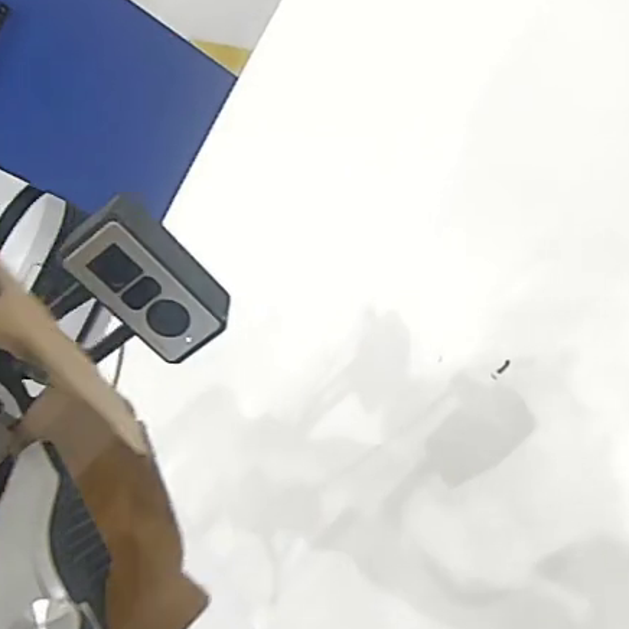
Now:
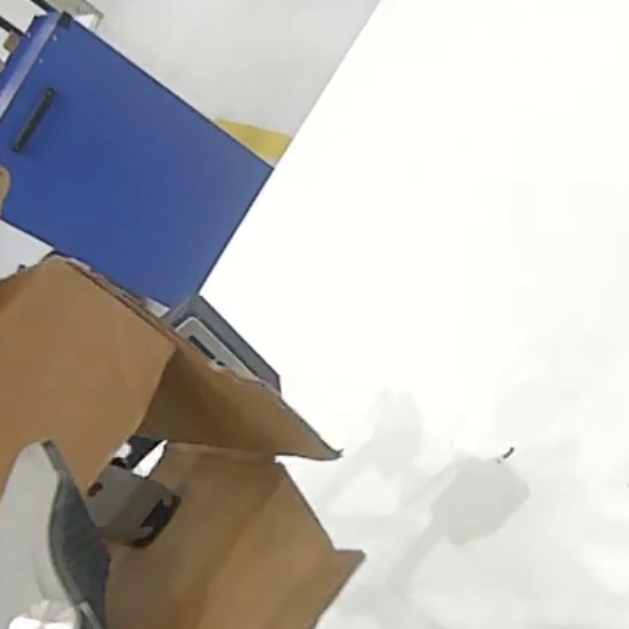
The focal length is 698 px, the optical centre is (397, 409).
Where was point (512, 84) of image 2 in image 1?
out of view
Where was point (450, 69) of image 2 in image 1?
out of view
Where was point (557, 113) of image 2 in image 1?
out of view
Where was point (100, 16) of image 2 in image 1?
out of view
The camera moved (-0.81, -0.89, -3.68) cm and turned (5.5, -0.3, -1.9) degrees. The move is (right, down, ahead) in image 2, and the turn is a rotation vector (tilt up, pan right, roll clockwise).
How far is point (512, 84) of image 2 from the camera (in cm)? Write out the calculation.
Same point in image 1: out of view, so can't triangulate
Estimated depth ≈ 52.6 cm
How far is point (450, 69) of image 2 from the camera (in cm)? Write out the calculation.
Same point in image 1: out of view, so can't triangulate
Estimated depth ≈ 59.1 cm
